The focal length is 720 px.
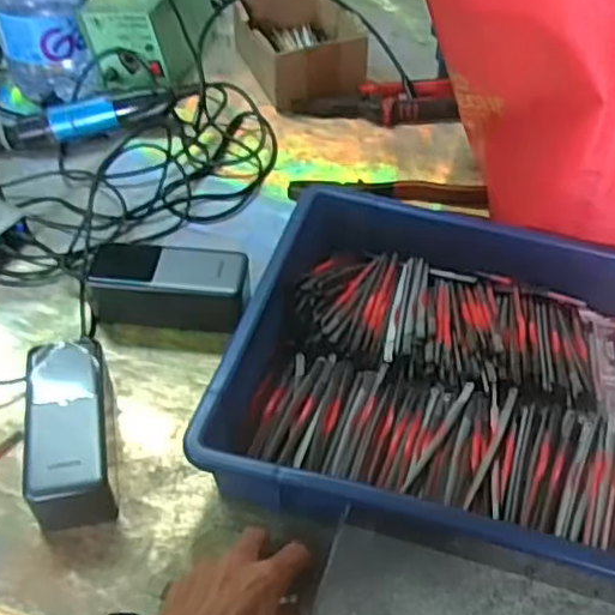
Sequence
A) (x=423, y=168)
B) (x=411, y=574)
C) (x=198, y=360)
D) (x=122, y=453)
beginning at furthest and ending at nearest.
1. (x=423, y=168)
2. (x=198, y=360)
3. (x=122, y=453)
4. (x=411, y=574)

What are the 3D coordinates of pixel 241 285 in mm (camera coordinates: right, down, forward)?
(-54, -17, 592)

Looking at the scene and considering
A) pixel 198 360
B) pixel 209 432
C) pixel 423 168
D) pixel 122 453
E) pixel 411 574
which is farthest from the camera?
pixel 423 168

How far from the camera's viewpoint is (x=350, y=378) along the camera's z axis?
539 millimetres

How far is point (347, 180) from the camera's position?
73.7 centimetres

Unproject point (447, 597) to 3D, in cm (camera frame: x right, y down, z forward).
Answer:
(8.2, 17.0, 41.2)

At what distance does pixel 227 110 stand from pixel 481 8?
12.95 inches

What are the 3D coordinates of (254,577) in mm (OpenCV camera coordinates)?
(-30, 153, 401)

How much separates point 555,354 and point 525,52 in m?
0.236

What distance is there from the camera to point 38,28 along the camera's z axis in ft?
2.537

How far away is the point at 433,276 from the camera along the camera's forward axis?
0.619m

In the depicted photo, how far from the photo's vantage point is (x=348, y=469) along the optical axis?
1.639 ft

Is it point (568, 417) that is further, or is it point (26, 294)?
point (26, 294)

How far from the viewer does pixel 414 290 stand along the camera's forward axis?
1.955 feet

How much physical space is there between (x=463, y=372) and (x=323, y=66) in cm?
41.4

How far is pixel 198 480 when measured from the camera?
0.524 m

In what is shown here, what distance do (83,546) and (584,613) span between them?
323mm

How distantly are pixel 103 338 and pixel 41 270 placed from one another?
0.096 metres

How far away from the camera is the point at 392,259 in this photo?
2.026ft

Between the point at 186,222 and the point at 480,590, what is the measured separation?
43.5 centimetres

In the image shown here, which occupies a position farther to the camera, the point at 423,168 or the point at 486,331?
the point at 423,168

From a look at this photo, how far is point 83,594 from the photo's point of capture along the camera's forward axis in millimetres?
464

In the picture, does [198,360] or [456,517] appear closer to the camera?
[456,517]
